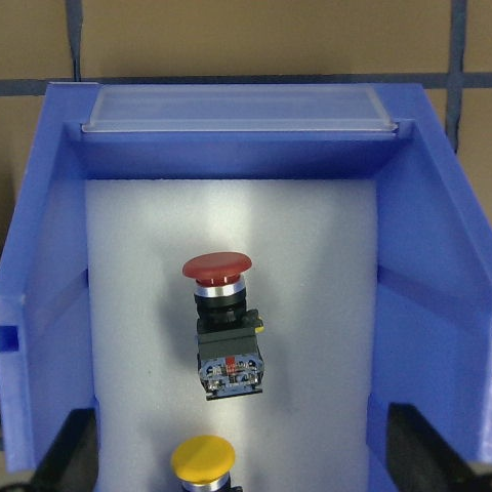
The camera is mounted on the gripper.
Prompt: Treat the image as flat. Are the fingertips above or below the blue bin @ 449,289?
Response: below

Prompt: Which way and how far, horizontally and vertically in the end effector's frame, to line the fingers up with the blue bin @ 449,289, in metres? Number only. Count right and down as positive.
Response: (+0.098, -0.032)

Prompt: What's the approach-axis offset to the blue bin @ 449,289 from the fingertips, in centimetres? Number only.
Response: 5.7

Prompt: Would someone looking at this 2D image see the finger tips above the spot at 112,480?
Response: yes

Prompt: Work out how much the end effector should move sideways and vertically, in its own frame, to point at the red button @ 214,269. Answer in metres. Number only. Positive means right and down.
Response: (-0.006, -0.035)

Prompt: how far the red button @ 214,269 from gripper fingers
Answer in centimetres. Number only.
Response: 10.3

